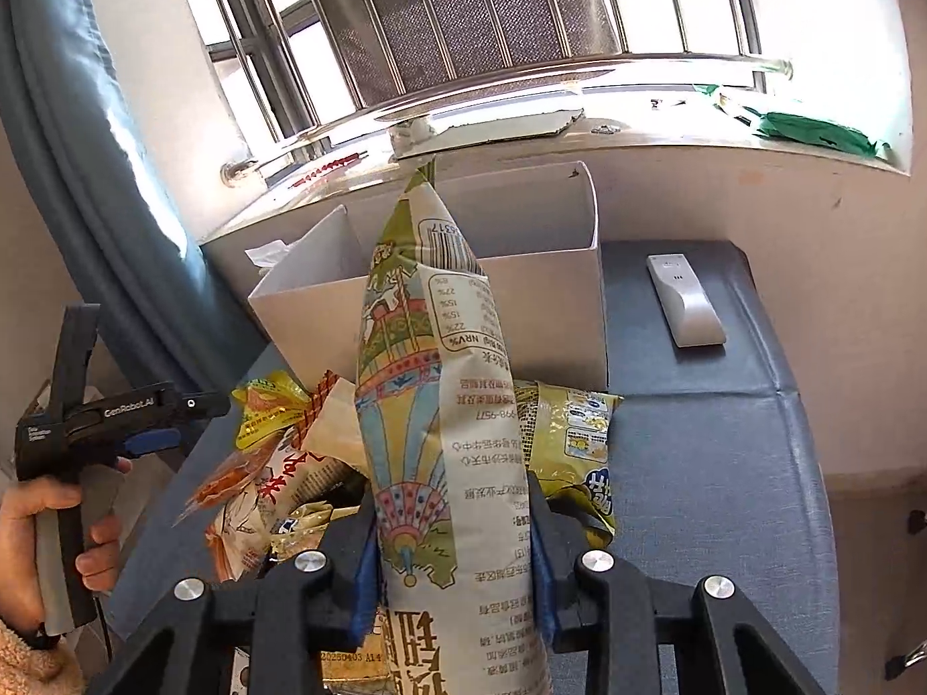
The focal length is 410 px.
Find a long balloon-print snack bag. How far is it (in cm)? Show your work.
Pixel: (438, 384)
Endpoints: (370, 487), (525, 469)
Span in the image = sqrt((525 - 370)^2 + (487 - 469)^2) = 156 px
Actual span: about 3.9 cm
Distance from the camera = focal length * actual span / span in the image = 410 * 3.9 / 156 = 10.2 cm
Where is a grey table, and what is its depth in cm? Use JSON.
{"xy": [713, 464], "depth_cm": 22.3}
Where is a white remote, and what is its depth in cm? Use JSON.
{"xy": [686, 303], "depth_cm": 30.0}
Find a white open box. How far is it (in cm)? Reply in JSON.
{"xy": [559, 310], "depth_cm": 27.9}
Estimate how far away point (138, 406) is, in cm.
20.0
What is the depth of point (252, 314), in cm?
77.6
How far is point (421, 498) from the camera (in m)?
0.092
